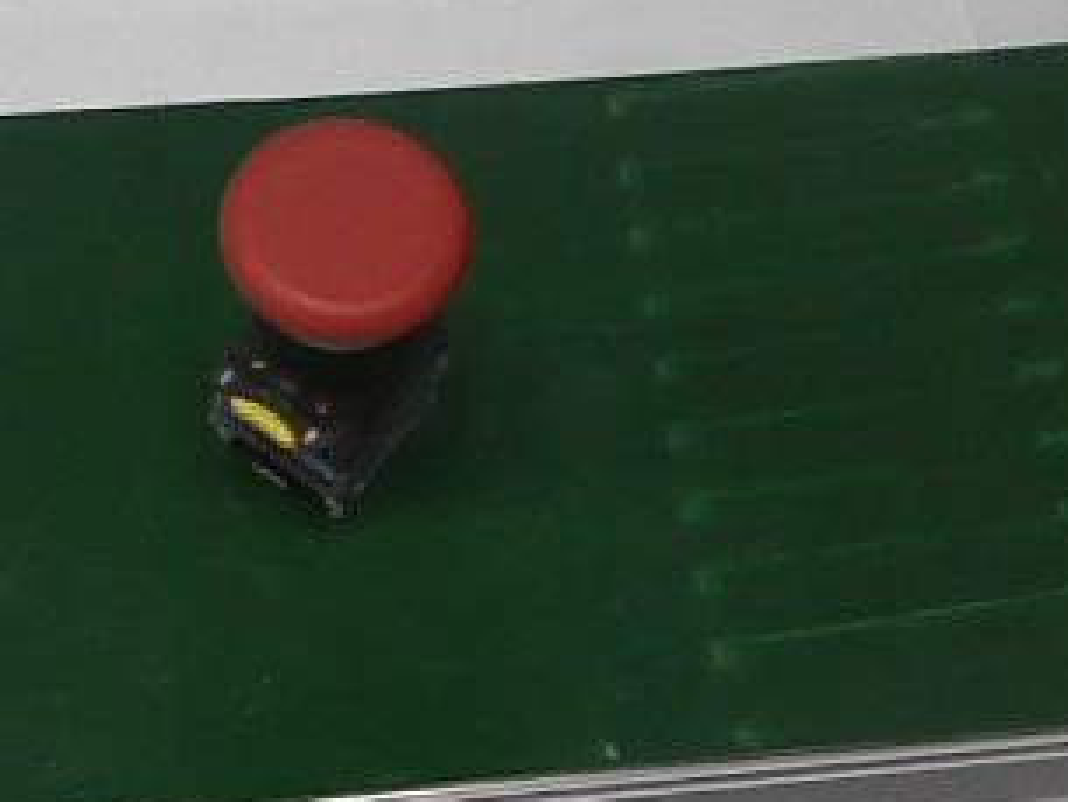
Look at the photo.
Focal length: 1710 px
- Estimate depth: the red button @ (341, 215). Answer in inches.
- Looks like 10.3 inches.
- With the gripper opened to 0.66 inches, will the red button @ (341, 215) fit between the fingers? Reply YES or NO.
- NO
